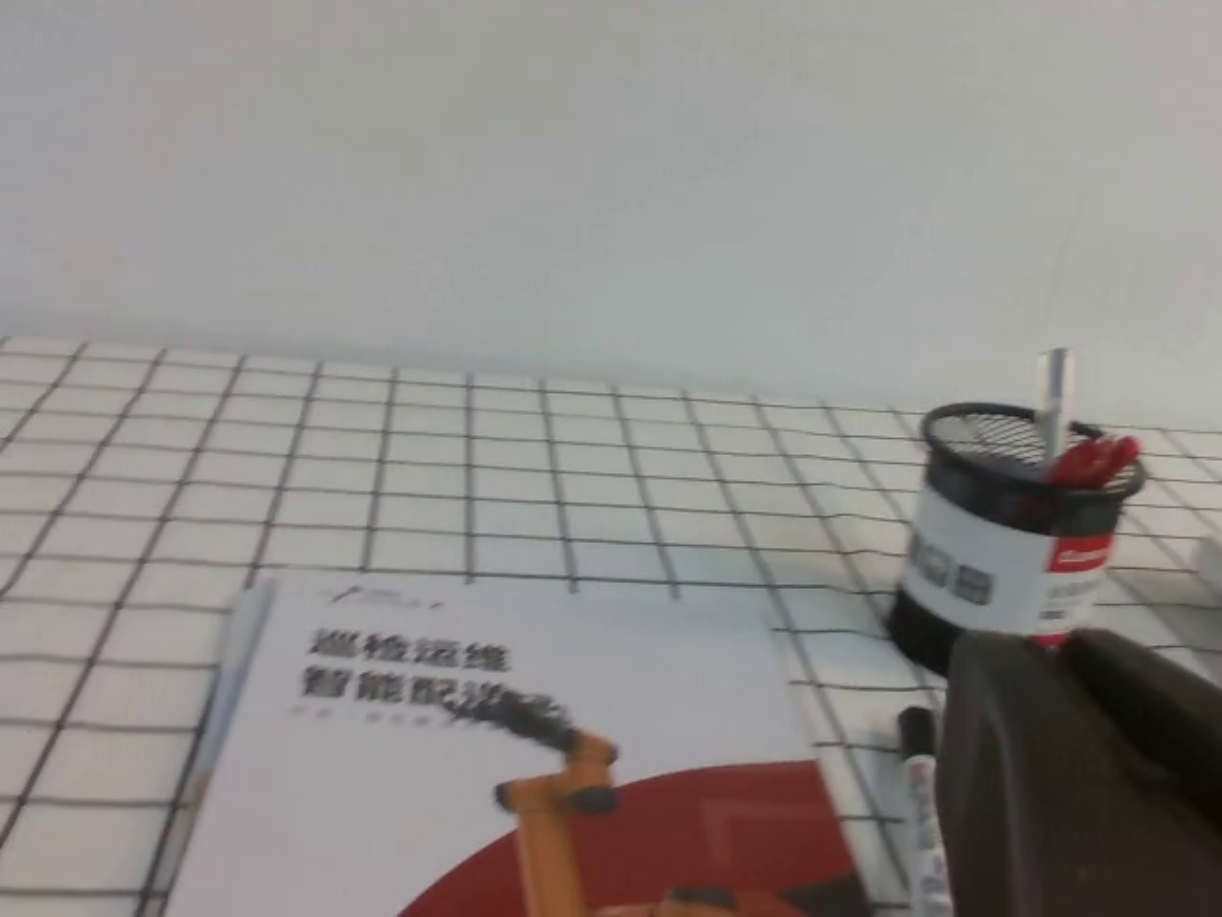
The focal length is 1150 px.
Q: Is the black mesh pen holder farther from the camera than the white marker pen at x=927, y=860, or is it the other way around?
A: The black mesh pen holder
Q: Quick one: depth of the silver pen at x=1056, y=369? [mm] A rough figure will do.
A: Around 508 millimetres
